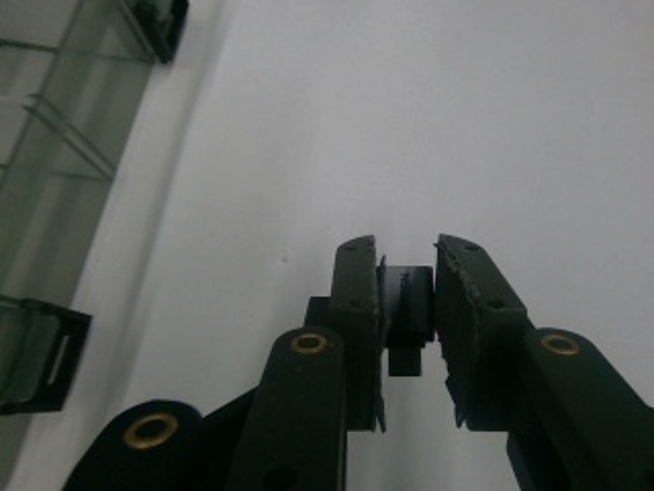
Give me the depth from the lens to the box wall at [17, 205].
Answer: 4.4 inches.
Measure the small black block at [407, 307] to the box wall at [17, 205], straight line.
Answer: 3.8 inches.
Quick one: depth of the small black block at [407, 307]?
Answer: 3.6 inches.
